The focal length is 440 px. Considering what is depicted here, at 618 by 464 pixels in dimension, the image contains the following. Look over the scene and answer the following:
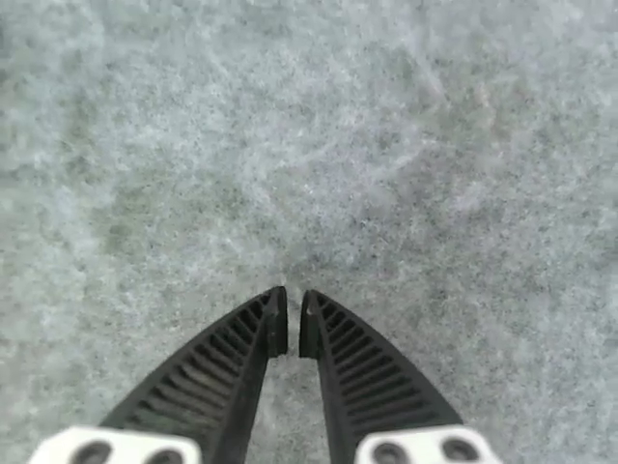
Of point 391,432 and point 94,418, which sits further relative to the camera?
point 94,418

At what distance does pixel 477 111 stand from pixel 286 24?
7.3cm

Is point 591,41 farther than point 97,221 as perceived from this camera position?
Yes

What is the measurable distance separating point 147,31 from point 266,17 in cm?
3.9

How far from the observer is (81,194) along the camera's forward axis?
136mm

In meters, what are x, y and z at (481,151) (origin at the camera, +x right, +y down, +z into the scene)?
(0.062, -0.026, 0.153)

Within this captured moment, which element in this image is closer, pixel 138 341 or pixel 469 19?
pixel 138 341

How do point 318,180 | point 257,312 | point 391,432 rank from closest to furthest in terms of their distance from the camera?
point 391,432 < point 257,312 < point 318,180

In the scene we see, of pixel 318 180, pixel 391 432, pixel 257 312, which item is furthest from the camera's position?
pixel 318 180

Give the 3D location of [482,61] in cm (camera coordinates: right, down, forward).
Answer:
(6.3, -5.9, 15.6)

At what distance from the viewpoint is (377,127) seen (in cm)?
15.0

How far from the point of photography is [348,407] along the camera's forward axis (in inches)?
3.44

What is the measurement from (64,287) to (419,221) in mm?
115

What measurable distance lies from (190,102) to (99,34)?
36 mm

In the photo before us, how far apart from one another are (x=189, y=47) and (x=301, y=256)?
0.078m

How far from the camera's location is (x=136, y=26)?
0.143 m

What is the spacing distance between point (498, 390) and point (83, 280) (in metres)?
0.138

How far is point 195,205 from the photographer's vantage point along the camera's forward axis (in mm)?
140

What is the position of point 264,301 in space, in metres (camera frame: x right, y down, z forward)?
(-0.011, 0.020, 0.121)

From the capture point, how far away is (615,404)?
15.1 centimetres

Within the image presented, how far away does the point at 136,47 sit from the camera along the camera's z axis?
142mm

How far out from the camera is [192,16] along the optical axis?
14.5cm

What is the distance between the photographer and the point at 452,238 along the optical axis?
150 millimetres
